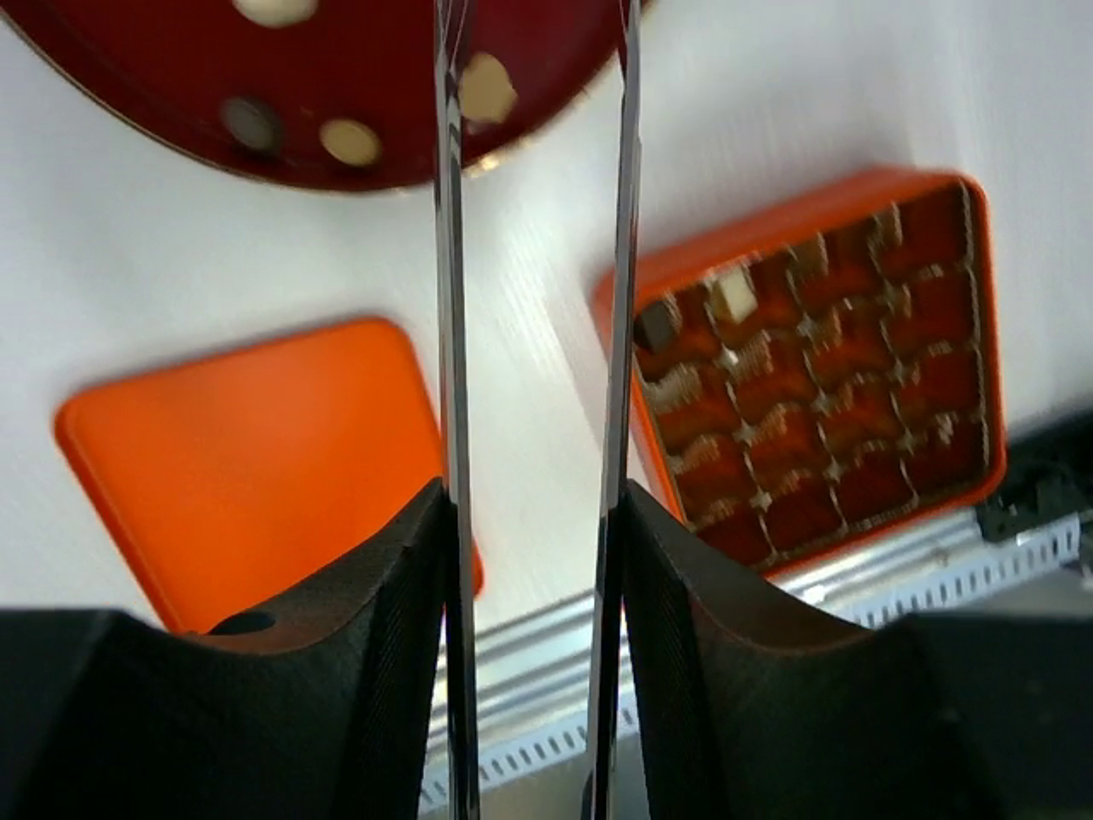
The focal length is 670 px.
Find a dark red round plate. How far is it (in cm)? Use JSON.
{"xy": [164, 64], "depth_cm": 28.6}
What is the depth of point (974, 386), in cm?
35.6
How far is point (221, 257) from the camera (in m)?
0.322
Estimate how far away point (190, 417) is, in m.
0.348
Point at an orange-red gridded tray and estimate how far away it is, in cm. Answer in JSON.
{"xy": [817, 409], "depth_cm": 34.9}
